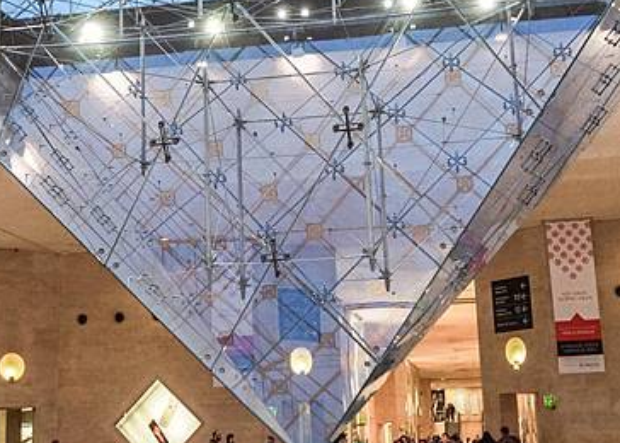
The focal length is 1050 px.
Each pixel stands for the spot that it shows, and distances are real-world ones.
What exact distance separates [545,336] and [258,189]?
27.8ft

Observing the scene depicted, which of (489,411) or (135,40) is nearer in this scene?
(135,40)

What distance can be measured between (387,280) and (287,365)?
1.04 metres

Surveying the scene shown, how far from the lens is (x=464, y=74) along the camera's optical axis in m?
9.68

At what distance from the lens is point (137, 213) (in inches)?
376

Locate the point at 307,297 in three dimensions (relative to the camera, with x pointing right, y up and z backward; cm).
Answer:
(-2, -57, -784)

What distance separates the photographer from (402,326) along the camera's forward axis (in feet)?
24.4

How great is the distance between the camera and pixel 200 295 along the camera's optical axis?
8.52m

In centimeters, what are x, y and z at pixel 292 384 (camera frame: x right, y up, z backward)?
(-12, -113, -727)

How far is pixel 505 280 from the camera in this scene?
55.6ft

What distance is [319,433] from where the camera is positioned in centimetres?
705

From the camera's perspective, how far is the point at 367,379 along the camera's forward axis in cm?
721

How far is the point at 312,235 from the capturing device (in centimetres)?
834

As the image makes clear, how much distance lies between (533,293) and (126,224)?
8.85 m

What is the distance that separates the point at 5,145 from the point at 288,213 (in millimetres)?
3471

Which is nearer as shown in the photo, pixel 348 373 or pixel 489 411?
pixel 348 373

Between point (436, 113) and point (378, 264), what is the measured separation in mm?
1773

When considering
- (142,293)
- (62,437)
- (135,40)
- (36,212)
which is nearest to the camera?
(142,293)

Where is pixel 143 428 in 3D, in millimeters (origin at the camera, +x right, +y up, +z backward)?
(-2733, -3409, -17097)

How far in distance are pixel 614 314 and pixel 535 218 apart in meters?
1.89

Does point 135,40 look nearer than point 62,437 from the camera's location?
Yes

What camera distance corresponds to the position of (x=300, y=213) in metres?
8.58

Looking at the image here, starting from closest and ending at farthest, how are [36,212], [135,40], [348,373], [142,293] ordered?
[348,373], [142,293], [135,40], [36,212]
